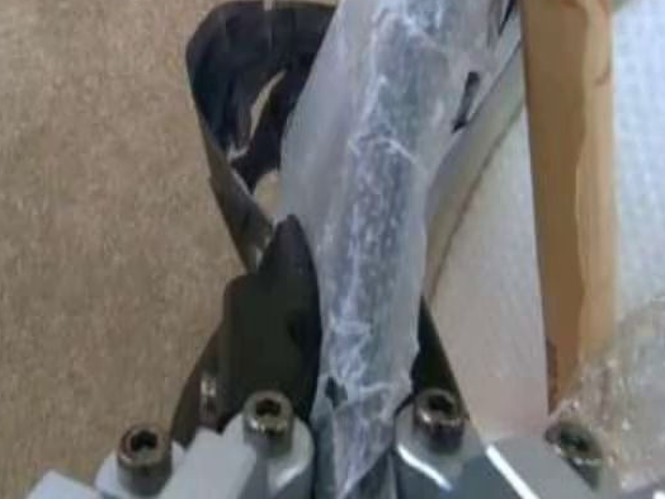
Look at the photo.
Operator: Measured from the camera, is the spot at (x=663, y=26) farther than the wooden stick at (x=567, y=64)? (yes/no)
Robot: yes
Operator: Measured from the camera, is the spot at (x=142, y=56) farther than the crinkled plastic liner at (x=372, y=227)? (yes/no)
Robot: yes
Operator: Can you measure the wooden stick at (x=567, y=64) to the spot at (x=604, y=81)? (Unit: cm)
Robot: approx. 0.8 cm
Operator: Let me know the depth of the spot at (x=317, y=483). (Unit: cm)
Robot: approx. 9.5 cm
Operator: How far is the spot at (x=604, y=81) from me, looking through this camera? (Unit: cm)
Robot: approx. 11.9 cm
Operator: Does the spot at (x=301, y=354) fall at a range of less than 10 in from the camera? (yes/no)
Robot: yes
